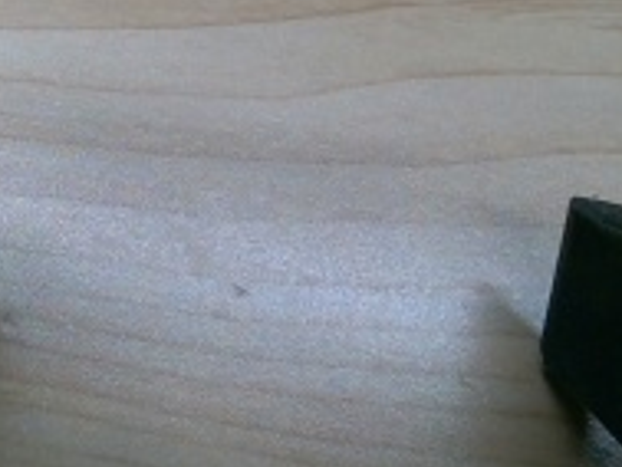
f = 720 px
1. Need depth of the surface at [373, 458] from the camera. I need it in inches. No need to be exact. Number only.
4
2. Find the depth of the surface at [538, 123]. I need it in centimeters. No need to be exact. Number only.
12
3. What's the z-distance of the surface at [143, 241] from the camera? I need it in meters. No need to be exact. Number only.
0.10
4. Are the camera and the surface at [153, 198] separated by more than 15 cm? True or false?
false
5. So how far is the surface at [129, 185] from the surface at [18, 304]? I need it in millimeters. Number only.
25
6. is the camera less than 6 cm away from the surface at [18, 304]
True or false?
false
